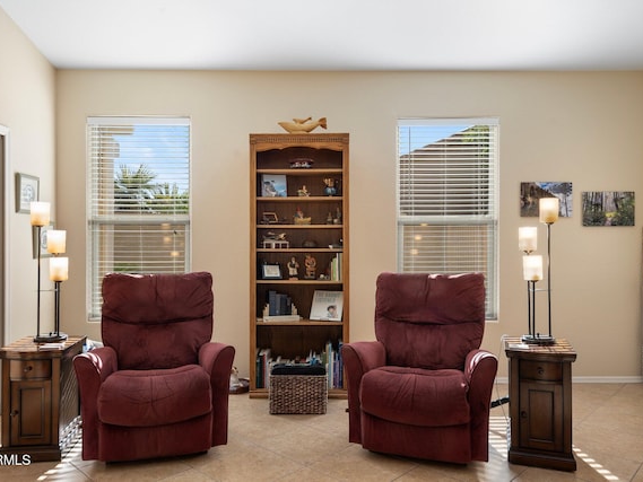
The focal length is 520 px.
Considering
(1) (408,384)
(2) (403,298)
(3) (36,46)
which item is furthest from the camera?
(3) (36,46)

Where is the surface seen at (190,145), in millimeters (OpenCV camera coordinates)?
(-1198, -878, 4706)

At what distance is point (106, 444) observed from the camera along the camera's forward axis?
2.78 metres

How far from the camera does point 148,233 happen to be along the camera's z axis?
15.6 ft

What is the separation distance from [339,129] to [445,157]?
3.34 ft

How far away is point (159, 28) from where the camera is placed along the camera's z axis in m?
3.86

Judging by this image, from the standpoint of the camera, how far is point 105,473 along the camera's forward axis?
2769 millimetres

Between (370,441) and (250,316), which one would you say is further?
(250,316)

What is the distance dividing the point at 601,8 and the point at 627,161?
1712 mm

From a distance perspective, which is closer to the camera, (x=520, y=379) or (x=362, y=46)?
(x=520, y=379)

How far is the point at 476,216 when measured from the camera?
479 cm

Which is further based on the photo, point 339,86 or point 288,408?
point 339,86

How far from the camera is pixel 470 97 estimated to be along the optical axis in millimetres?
4768

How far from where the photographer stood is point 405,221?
4783mm

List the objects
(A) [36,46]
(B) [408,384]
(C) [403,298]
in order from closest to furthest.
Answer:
(B) [408,384] → (C) [403,298] → (A) [36,46]

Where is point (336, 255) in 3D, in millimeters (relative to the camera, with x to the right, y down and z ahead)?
(128, 130, 4574)

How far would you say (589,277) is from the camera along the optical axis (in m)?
4.77

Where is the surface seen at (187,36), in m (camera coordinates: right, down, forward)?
(-1.04, -1.58, 3.99)

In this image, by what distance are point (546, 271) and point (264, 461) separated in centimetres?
317

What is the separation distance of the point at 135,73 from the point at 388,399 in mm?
3643

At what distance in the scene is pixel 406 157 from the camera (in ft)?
15.8

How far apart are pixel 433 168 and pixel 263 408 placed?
102 inches

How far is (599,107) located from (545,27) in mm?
1313
